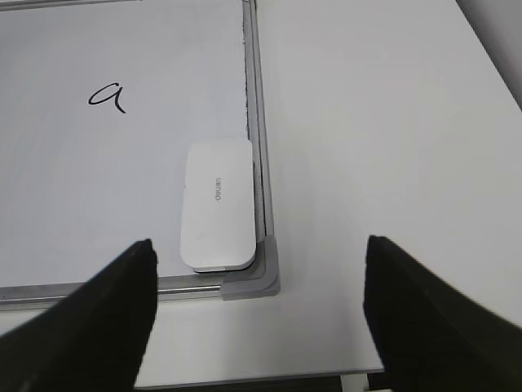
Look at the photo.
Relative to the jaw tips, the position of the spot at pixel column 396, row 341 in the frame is lower.
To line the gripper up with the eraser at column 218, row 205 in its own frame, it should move 3.1 centimeters left and 8.5 centimeters down.
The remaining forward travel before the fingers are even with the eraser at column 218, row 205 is 20.0 centimeters.
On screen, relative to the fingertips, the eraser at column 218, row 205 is higher.
